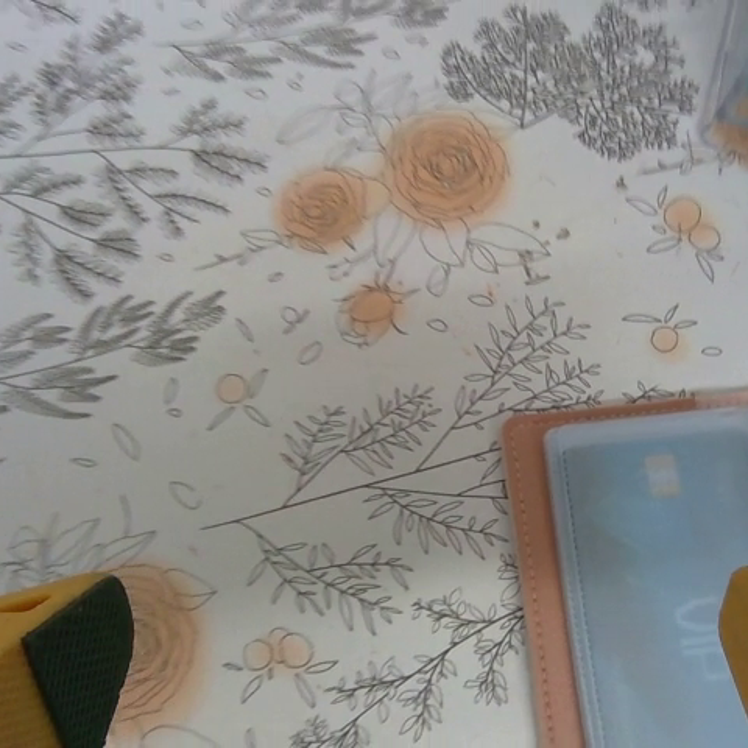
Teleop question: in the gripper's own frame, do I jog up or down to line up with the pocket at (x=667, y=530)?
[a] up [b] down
b

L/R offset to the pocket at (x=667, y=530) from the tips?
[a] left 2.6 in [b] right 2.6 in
b

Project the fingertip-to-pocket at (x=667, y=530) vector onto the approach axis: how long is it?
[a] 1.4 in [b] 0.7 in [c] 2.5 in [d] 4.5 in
c

